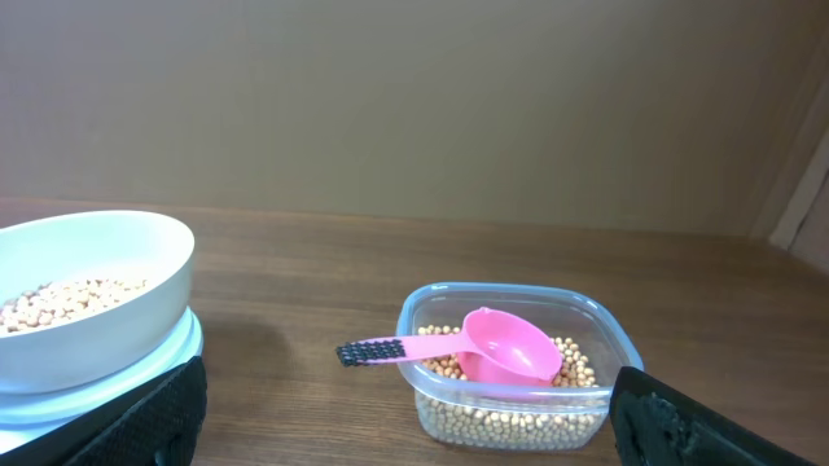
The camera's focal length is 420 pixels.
> How far to the left or right of where the gripper is pointing is the pink scoop @ (511, 348) in mm?
right: 78mm
> How far to the left or right of where the gripper is pointing is the white bowl @ (110, 244) in mm?
left: 261mm
> How far to the left or right of where the gripper is pointing is the scale @ (35, 413) in mm?
left: 229mm
> Does the TCP fall short of the pink scoop @ (511, 348) after 400mm along its heading?
no
> I want to know how far the scale @ (35, 413) is from the camera. (Unit: mm)
254mm
> How far is the scale @ (35, 413) displaced vertically from the end effector's aim, in the end effector frame in mm?
down: 135mm
